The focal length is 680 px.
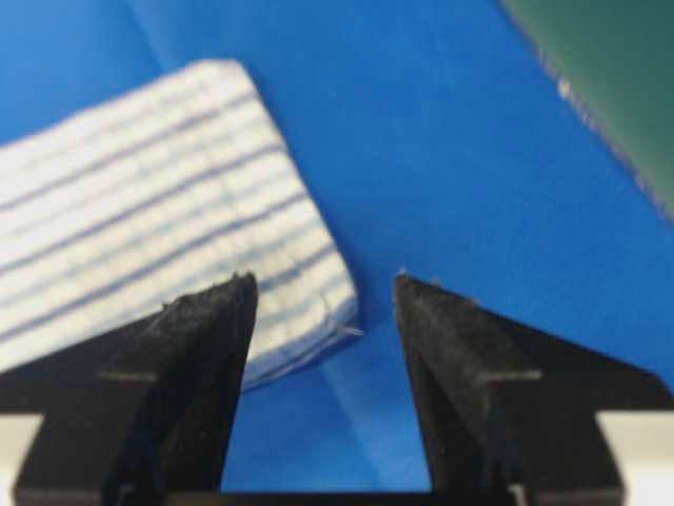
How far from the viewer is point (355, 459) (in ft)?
0.835

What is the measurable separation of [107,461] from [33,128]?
273 millimetres

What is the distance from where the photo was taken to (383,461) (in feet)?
0.835

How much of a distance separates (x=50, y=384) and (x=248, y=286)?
6.1 cm

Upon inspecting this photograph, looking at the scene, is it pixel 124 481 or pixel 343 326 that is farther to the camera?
pixel 343 326

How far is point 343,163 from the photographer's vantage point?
0.308 metres

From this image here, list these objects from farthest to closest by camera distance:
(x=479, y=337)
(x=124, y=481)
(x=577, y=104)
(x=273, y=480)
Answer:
(x=577, y=104), (x=273, y=480), (x=479, y=337), (x=124, y=481)

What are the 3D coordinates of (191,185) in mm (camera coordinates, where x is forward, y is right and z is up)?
(298, -62, 34)

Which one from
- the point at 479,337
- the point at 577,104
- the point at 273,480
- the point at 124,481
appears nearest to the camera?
the point at 124,481

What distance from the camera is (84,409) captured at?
80 mm

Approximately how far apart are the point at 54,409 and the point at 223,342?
0.042m

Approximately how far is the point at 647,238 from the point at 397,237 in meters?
0.107

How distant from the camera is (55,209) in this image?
0.962ft

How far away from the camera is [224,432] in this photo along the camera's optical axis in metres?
0.124

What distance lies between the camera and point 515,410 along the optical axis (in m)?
0.080

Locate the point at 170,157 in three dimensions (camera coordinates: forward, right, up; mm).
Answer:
(304, -72, 47)

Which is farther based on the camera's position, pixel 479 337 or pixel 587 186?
pixel 587 186

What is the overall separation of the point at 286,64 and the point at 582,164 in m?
0.146

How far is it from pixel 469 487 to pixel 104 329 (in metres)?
0.193

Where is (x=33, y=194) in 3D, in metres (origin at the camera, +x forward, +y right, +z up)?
(0.296, -0.130, 0.030)

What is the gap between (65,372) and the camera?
88 mm

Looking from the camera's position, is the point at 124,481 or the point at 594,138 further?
the point at 594,138

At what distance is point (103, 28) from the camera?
13.29 inches
